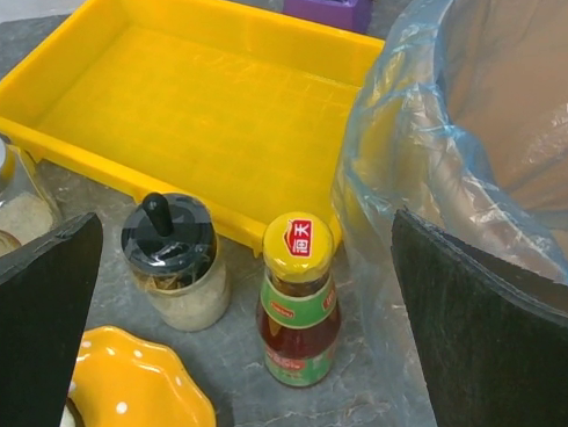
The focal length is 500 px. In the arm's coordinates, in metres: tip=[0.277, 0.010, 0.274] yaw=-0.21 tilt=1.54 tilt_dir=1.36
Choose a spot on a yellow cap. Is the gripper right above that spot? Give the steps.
Yellow cap: at (297, 244)
Where the gripper would land: (277, 411)
Offset right in the picture ≈ 0.017 m
Offset up in the picture ≈ 0.033 m
Picture right, in the arm's axes = (cos(yaw), sin(yaw)) = (cos(-0.21), sin(-0.21)) = (0.978, -0.208)
Picture up, in the arm's axes = (-sin(yaw), cos(yaw)) = (0.208, 0.978)
Move = offset right × picture right + offset up × picture up = 0.017 × (0.978, -0.208) + 0.033 × (0.208, 0.978) = (0.023, 0.029) m
Goal = tip + move = (0.277, 0.010) + (0.023, 0.029) = (0.300, 0.039) m
Distance to move = √(0.023² + 0.029²) = 0.037 m
Lined up (within 0.02 m)? 0.037 ≥ 0.02, so no
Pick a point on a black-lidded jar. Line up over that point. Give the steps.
Black-lidded jar: at (177, 268)
Where the gripper would land: (277, 411)
Offset right in the picture ≈ -0.056 m
Offset up in the picture ≈ 0.063 m
Picture right, in the arm's axes = (cos(yaw), sin(yaw)) = (cos(-0.21), sin(-0.21)) = (0.978, -0.208)
Picture up, in the arm's axes = (-sin(yaw), cos(yaw)) = (0.208, 0.978)
Move = offset right × picture right + offset up × picture up = -0.056 × (0.978, -0.208) + 0.063 × (0.208, 0.978) = (-0.042, 0.073) m
Goal = tip + move = (0.277, 0.010) + (-0.042, 0.073) = (0.235, 0.083) m
Distance to move = √((-0.042)² + 0.073²) = 0.084 m
Already lined up (within 0.02 m)? 0.084 ≥ 0.02, so no
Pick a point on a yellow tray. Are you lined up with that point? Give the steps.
Yellow tray: at (181, 93)
Where the gripper would land: (277, 411)
Offset right in the picture ≈ -0.094 m
Offset up in the picture ≈ 0.324 m
Picture right, in the arm's axes = (cos(yaw), sin(yaw)) = (cos(-0.21), sin(-0.21)) = (0.978, -0.208)
Picture up, in the arm's axes = (-sin(yaw), cos(yaw)) = (0.208, 0.978)
Move = offset right × picture right + offset up × picture up = -0.094 × (0.978, -0.208) + 0.324 × (0.208, 0.978) = (-0.025, 0.336) m
Goal = tip + move = (0.277, 0.010) + (-0.025, 0.336) = (0.252, 0.346) m
Distance to move = √((-0.025)² + 0.336²) = 0.337 m
Lined up (within 0.02 m)? 0.337 ≥ 0.02, so no
